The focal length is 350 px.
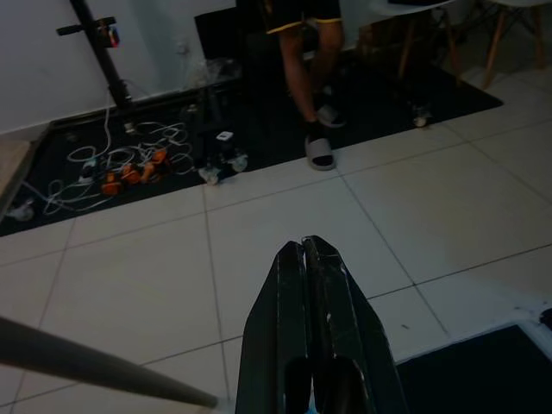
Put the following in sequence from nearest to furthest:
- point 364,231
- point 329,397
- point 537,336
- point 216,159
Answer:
1. point 329,397
2. point 537,336
3. point 364,231
4. point 216,159

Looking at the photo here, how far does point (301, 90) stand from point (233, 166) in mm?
398

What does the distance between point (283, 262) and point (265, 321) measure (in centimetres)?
1.8

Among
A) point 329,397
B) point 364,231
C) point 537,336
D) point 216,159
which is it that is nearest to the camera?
point 329,397

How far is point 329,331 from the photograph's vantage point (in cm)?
6.9

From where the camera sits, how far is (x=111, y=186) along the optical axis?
1.39m

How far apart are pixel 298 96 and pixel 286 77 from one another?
8.5 centimetres

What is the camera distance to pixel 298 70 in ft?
4.35

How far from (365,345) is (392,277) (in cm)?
98.1

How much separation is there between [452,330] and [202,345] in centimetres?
63.0

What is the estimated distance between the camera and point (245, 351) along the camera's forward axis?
73 millimetres

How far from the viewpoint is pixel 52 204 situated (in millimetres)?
1430

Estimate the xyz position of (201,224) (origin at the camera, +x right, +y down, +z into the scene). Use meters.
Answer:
(-0.281, 0.066, 1.256)

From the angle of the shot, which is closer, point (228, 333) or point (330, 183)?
point (228, 333)

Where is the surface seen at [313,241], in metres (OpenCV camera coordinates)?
(0.009, 0.010, 0.100)

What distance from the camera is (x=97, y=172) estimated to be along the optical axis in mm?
1523

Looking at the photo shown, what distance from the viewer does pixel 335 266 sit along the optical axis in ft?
0.28

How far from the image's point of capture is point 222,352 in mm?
906

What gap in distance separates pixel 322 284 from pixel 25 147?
0.40 metres

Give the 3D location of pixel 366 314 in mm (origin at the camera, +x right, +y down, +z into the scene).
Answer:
(18, 23, 74)

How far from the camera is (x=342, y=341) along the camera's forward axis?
0.07 m

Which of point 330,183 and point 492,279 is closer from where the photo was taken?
point 492,279

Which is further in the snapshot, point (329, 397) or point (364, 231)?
point (364, 231)
